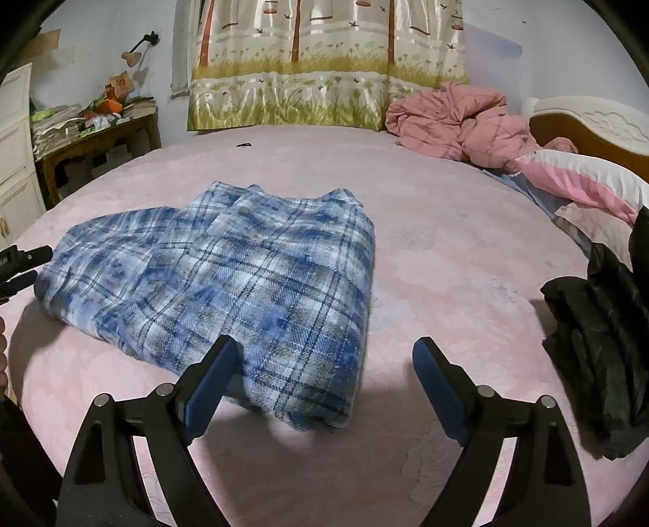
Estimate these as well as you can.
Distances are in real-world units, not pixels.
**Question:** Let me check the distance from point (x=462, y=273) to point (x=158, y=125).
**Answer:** approximately 203 centimetres

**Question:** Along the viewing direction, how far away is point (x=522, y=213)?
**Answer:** approximately 45 centimetres

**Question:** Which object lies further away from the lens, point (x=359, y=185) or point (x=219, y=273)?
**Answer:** point (x=359, y=185)

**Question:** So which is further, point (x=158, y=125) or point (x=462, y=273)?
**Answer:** point (x=158, y=125)

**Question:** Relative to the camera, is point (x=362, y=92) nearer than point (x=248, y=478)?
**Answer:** no

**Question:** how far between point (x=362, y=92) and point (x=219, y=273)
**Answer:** approximately 128 centimetres

